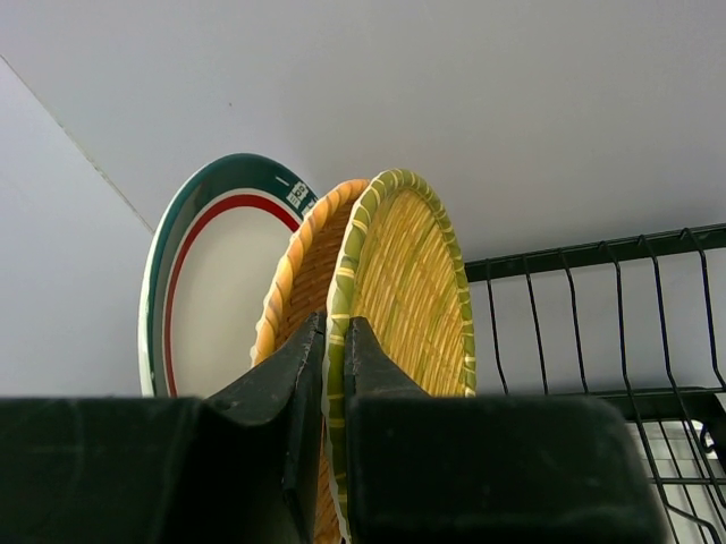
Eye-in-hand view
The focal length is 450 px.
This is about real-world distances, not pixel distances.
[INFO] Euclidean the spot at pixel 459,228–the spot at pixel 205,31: 0.184 m
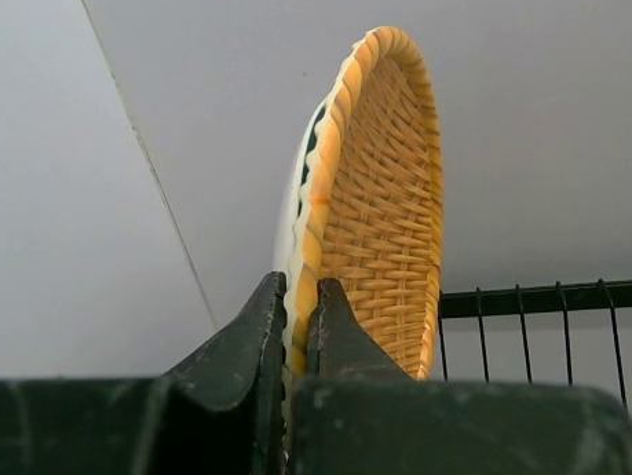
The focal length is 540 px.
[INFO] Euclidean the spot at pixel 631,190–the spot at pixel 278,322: 0.258 m
